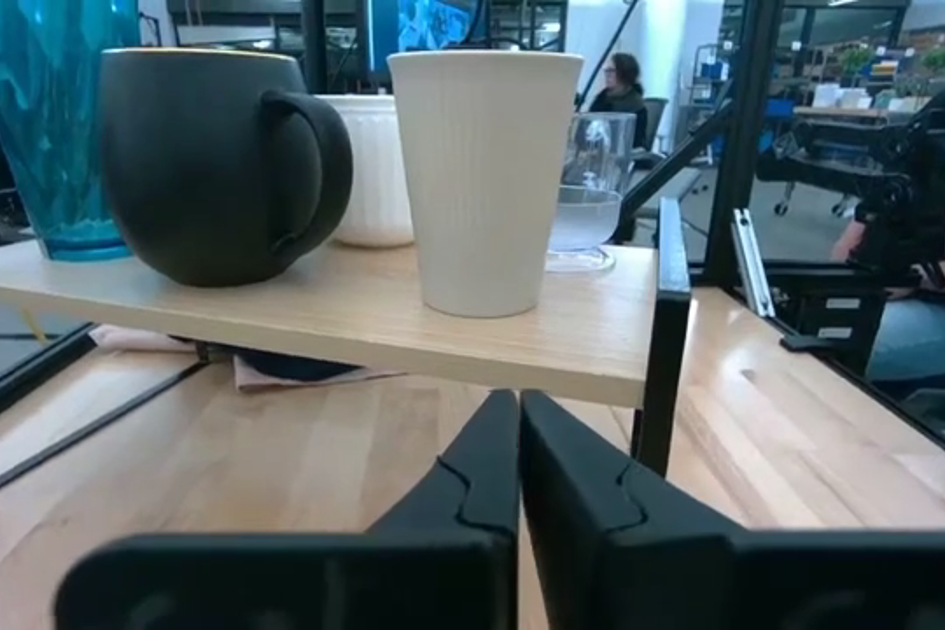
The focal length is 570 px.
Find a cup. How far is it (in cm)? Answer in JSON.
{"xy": [483, 98], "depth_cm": 20.7}
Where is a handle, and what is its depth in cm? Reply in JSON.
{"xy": [280, 104], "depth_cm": 24.7}
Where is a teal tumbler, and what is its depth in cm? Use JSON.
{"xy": [35, 41], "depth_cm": 28.7}
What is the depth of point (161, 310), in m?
0.26
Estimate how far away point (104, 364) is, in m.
0.54
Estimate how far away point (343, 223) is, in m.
0.36
